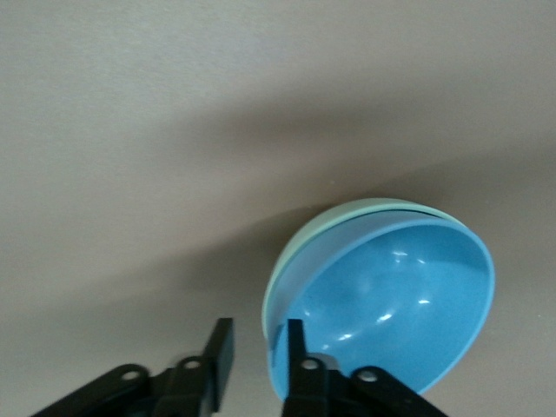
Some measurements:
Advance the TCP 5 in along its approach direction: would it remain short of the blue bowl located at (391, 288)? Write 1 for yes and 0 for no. 0
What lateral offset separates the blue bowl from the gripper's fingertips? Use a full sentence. In the left-right direction, the blue bowl is displaced from the claw by 3.3 in right.
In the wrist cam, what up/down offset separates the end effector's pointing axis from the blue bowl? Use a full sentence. In the gripper's frame, the blue bowl sits relative to its pointing line, up or down, at 0.2 in up.
